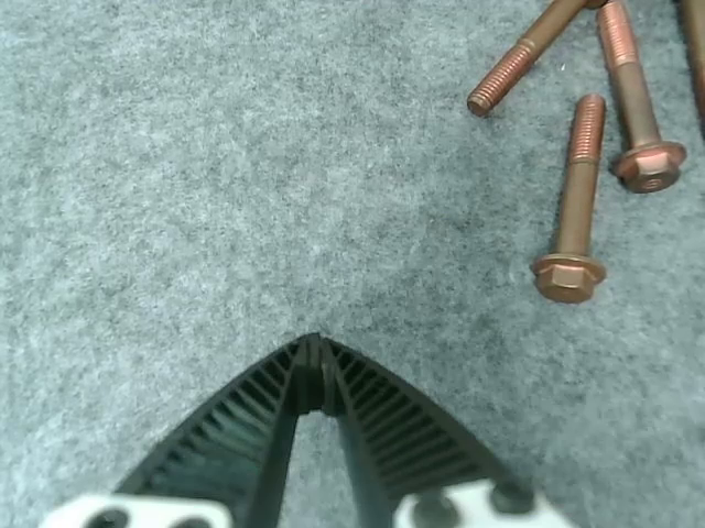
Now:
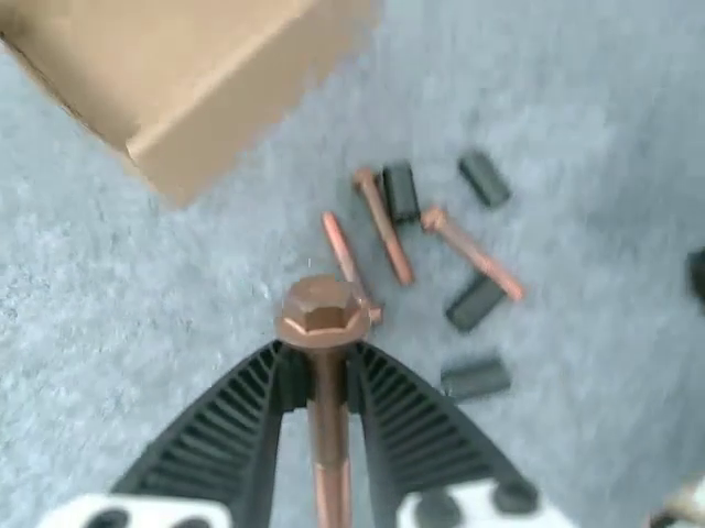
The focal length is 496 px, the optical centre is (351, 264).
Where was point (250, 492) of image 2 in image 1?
on the gripper
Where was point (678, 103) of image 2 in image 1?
out of view
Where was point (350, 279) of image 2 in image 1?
[631, 100]
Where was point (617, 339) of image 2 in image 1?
out of view
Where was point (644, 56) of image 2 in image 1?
out of view
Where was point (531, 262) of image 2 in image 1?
out of view
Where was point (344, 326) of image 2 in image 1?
moved
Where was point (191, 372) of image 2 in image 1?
[331, 165]
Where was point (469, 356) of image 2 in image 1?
out of view
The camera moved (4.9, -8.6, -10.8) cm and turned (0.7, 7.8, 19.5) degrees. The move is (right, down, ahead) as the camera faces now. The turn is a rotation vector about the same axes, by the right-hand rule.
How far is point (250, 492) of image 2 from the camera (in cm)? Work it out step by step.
Same point in image 1: it moves with the camera, so can't triangulate
Depth ~ 8.0 cm
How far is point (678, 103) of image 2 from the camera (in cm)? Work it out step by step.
Same point in image 1: out of view, so can't triangulate
Depth ~ 33.0 cm
